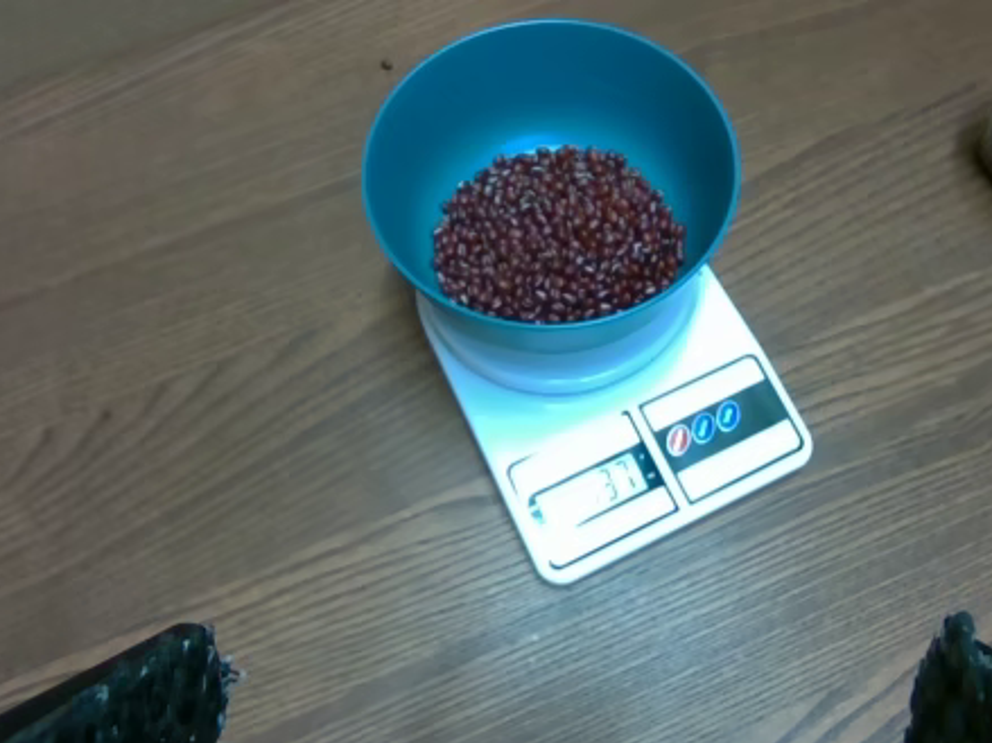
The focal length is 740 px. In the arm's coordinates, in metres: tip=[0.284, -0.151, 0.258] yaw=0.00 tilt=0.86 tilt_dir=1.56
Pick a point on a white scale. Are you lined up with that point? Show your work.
White scale: at (640, 430)
Going straight down, the gripper lands at: (567, 706)
Error right in the image ≈ 0.034 m
Error up in the image ≈ 0.128 m
Image right, in the arm's axes = (cos(yaw), sin(yaw)) = (cos(0.00), sin(0.00)) = (1.000, 0.000)
Image up, in the arm's axes = (-sin(yaw), cos(yaw)) = (0.000, 1.000)
Move = error right × image right + error up × image up = 0.034 × (1.000, 0.000) + 0.128 × (0.000, 1.000) = (0.034, 0.128) m
Goal = tip + move = (0.284, -0.151) + (0.034, 0.128) = (0.318, -0.023) m
Length of the move = √(0.034² + 0.128²) = 0.132 m
Lined up (within 0.02 m)? 0.132 ≥ 0.02, so no
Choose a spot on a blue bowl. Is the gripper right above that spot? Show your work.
Blue bowl: at (545, 82)
Going straight down, the gripper lands at: (567, 706)
Error right in the image ≈ -0.017 m
Error up in the image ≈ 0.295 m
Image right, in the arm's axes = (cos(yaw), sin(yaw)) = (cos(0.00), sin(0.00)) = (1.000, 0.000)
Image up, in the arm's axes = (-sin(yaw), cos(yaw)) = (0.000, 1.000)
Move = error right × image right + error up × image up = -0.017 × (1.000, 0.000) + 0.295 × (0.000, 1.000) = (-0.017, 0.295) m
Goal = tip + move = (0.284, -0.151) + (-0.017, 0.295) = (0.267, 0.144) m
Length of the move = √((-0.017)² + 0.295²) = 0.295 m
Lined up (within 0.02 m)? 0.295 ≥ 0.02, so no
